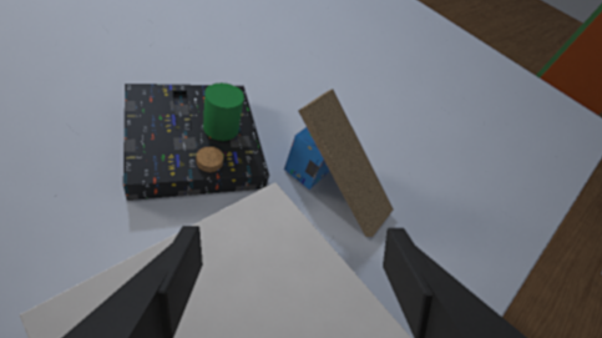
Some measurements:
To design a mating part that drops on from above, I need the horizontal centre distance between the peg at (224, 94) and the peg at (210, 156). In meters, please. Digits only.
0.05
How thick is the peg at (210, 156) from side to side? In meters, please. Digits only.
0.03
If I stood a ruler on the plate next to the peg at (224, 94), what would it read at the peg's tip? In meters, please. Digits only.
0.05
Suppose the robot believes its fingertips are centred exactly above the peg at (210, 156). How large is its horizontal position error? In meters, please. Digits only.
0.18
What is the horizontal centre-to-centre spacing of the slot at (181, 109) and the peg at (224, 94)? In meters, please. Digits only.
0.05
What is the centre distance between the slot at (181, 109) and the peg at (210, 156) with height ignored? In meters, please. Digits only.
0.08
